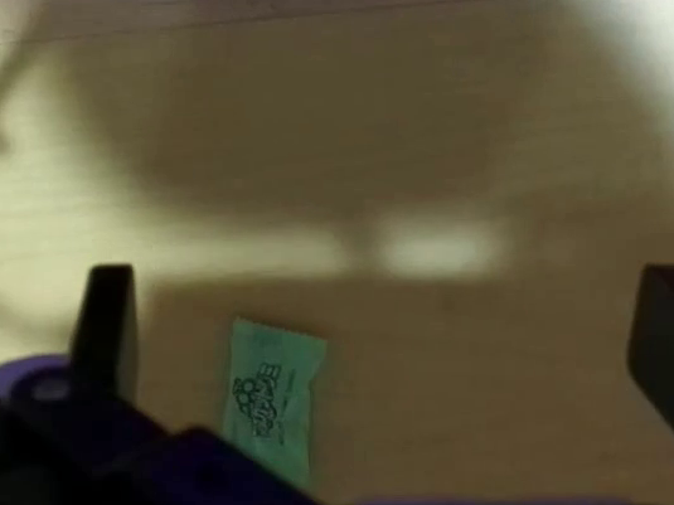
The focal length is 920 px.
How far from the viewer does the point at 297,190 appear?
34.8 centimetres

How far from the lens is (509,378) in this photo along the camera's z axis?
0.349 m

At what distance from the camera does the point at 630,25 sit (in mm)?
334

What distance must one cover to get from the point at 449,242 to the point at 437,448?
77 millimetres

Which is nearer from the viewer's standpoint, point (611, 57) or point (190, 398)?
point (611, 57)

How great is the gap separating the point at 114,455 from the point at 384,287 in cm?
25.6

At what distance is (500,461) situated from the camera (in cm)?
35.2

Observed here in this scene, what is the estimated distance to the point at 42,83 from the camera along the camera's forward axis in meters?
0.351

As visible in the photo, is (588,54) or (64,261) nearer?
(588,54)

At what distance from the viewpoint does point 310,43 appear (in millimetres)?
343

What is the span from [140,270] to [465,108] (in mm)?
137

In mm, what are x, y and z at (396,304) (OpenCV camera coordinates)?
(21, 19, 349)

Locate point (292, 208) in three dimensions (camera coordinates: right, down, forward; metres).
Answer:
(-0.017, -0.017, 0.349)

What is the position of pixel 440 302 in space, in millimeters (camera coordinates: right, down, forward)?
(37, 18, 348)

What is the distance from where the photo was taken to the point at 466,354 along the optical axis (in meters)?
0.349

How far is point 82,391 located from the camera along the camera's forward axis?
0.113 m

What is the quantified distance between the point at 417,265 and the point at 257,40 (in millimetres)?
103

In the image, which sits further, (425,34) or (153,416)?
(153,416)

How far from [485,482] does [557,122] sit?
0.438 feet

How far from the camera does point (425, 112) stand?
0.342 m

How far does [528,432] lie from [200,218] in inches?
5.65
